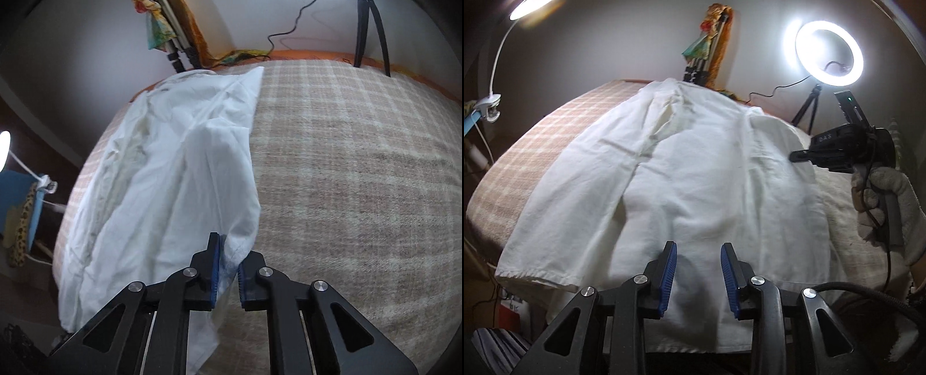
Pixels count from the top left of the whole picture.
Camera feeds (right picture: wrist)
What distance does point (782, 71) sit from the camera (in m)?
0.422

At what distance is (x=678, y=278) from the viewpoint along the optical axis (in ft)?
0.362

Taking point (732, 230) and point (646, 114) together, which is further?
point (646, 114)

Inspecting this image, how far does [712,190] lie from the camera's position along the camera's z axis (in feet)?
0.569

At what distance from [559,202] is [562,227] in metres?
0.022

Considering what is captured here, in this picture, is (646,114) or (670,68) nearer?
(646,114)

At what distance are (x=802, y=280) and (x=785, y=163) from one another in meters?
0.173

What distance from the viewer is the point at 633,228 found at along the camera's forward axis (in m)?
0.119

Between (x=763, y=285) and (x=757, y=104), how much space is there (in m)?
0.600

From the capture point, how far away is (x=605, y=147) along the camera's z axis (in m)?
0.159

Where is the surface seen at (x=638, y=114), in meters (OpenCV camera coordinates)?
(-0.086, -0.126, 0.227)

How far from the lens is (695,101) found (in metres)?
0.340

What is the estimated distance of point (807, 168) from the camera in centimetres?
22.2

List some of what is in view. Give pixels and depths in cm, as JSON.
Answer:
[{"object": "white shirt", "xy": [695, 184], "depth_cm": 17.3}]

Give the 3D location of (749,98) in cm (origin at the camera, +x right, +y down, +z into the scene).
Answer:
(18.1, -34.8, 51.8)

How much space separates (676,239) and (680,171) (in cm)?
8.0

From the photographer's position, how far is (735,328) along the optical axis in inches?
3.57

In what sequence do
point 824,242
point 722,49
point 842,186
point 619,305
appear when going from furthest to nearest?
point 722,49, point 842,186, point 824,242, point 619,305
